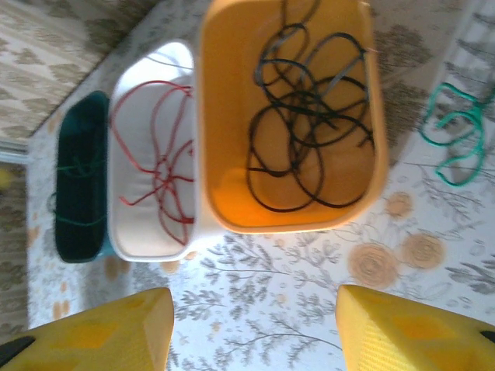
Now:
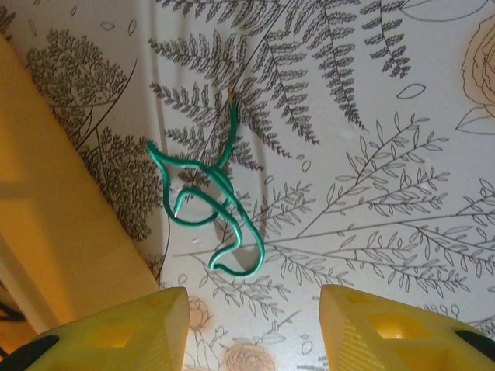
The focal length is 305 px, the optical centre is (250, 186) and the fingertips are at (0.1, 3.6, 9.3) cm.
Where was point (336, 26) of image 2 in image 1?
out of view
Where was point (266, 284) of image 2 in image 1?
[466, 197]
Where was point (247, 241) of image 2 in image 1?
[465, 165]
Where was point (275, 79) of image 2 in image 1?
out of view
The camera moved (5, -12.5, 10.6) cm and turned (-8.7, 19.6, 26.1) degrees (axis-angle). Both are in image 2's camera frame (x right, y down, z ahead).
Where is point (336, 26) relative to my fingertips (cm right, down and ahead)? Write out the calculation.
In image 1: out of view, so can't triangulate
Estimated depth ≈ 10.9 cm
Right of the camera = (x − centre x) × depth / focal length = (336 − 250) × 10.9 / 305 = 3.1 cm
Down from the camera = (y − centre y) × depth / focal length = (26 − 186) × 10.9 / 305 = -5.7 cm
From the fingertips = (right, down, depth) − fingertips = (3.1, -5.7, 10.9) − (0.1, 3.6, 9.3) = (3.0, -9.3, 1.6) cm
Between the fingers? no
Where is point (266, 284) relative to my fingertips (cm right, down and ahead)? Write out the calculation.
In image 1: (466, 197)
Lens distortion: small
Corrected for the turn = (466, 197) rotated by (8.7, -19.6, -26.1) degrees = (318, 91)
Shift in y = 91 − 284 = -193 px
Pixels from centre = 91 − 186 = -95 px
Depth = (focal length × move down − pixels from centre × move ahead) / shift = (305 × (-12.5) − (-95) × 10.6) / (-193) = (-3812.5 − (-1007)) / (-193) = -2805.5 / (-193) = 14.5 cm
Right of the camera = (x − centre x) × depth / focal length = (266 − 250) × 14.5 / 305 = 0.8 cm
Down from the camera = (y − centre y) × depth / focal length = (284 − 186) × 14.5 / 305 = 4.7 cm
From the fingertips = (right, down, depth) − fingertips = (0.8, 4.7, 14.5) − (0.1, 3.6, 9.3) = (0.7, 1.1, 5.2) cm
Between the fingers? no
